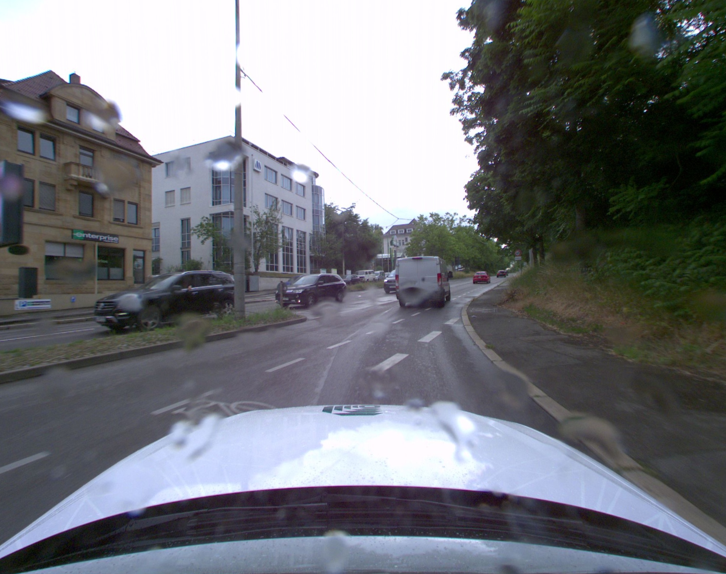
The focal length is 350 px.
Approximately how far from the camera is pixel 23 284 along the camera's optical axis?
1798 centimetres

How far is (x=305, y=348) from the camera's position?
7515 mm

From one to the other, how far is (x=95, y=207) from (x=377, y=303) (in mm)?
21510

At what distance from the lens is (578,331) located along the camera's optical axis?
8071 mm

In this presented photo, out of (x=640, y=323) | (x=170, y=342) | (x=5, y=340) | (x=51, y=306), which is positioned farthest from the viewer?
(x=51, y=306)

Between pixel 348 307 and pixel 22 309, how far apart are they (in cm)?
1694

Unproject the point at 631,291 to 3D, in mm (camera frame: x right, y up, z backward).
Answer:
(5190, -72, -7152)

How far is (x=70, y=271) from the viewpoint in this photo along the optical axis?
891 inches

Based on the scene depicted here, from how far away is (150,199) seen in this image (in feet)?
91.6

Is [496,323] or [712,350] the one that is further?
[496,323]

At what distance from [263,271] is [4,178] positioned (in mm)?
26705

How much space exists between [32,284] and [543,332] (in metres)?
24.2

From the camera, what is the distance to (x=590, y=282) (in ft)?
30.1

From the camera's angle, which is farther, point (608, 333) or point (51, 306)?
point (51, 306)

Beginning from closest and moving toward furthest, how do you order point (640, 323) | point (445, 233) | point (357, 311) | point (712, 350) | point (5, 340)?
point (712, 350) → point (640, 323) → point (5, 340) → point (357, 311) → point (445, 233)

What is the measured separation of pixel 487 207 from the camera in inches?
1015

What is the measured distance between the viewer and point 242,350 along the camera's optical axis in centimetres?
728

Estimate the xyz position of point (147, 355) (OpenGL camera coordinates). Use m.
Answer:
(-4.26, -1.32, -6.81)

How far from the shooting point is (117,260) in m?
28.9

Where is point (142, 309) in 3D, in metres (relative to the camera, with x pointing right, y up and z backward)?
(-6.30, -0.62, -9.77)

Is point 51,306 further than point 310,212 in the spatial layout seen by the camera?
No

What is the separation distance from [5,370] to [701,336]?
34.7ft

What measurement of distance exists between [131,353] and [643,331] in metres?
9.61
